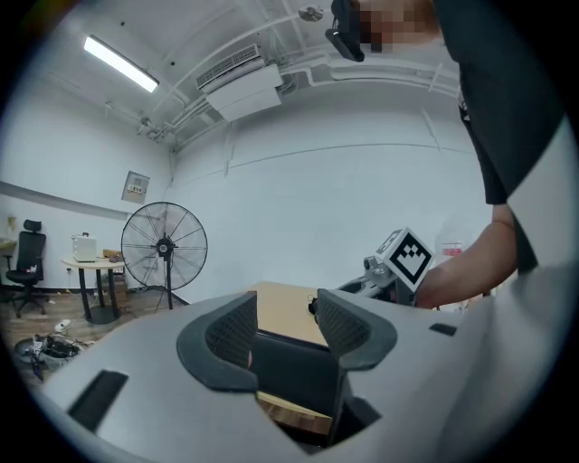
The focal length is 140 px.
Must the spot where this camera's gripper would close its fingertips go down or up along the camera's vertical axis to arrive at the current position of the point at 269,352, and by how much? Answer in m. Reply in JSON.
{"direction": "down", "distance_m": 0.236}

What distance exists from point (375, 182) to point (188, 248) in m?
1.892

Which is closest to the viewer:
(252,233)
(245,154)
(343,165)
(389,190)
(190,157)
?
(389,190)

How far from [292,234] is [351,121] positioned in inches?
59.62

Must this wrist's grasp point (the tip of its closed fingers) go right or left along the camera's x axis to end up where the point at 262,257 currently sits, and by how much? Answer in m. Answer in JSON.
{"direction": "left", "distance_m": 0.279}

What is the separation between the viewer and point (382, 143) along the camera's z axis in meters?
1.152

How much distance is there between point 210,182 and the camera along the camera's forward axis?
193.1 centimetres

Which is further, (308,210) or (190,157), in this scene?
(190,157)

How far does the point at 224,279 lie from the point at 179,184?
2.207 metres

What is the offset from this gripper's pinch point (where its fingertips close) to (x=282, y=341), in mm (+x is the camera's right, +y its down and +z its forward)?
(-19, 205, 149)

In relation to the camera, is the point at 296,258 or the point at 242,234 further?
the point at 242,234

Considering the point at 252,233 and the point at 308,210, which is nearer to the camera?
the point at 308,210

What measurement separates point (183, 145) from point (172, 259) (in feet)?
9.341

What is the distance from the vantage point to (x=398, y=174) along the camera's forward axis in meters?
1.075

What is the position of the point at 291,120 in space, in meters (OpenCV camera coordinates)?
(0.058, -1.467, 1.578)

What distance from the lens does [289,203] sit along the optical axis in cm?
143.1

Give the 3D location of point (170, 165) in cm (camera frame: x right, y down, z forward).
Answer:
(-271.7, -147.3, 243.0)

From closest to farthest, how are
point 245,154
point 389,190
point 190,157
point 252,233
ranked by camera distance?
1. point 389,190
2. point 252,233
3. point 245,154
4. point 190,157

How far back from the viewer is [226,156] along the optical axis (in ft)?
6.062

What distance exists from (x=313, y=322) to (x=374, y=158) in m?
1.531

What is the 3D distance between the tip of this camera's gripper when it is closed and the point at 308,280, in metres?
1.266

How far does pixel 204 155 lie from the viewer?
2.123 meters

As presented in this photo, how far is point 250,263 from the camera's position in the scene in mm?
1510

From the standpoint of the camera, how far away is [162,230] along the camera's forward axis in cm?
96.9

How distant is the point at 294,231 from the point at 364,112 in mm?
1707

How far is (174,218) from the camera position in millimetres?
1030

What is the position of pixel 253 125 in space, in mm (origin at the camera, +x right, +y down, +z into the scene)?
(-526, -1614, 1808)
